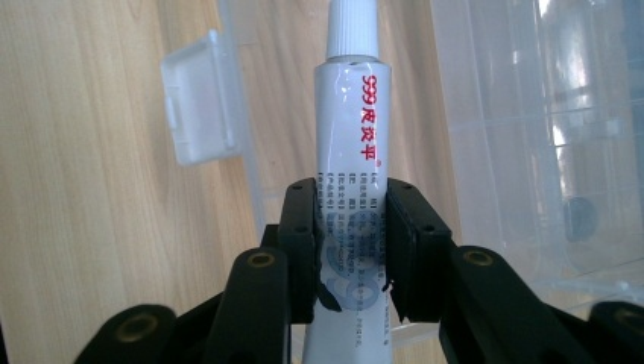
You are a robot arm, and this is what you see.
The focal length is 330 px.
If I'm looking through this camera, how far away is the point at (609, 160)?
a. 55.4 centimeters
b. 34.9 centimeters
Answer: b
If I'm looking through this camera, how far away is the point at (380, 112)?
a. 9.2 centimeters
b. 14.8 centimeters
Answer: a
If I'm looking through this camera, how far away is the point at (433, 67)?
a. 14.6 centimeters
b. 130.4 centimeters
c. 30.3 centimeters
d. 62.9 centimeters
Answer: c
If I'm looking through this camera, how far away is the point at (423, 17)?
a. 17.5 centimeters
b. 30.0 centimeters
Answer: b
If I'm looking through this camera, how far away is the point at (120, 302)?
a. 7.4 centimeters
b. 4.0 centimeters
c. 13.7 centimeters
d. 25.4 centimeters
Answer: d
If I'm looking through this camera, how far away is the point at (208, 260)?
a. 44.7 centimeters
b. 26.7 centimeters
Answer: b
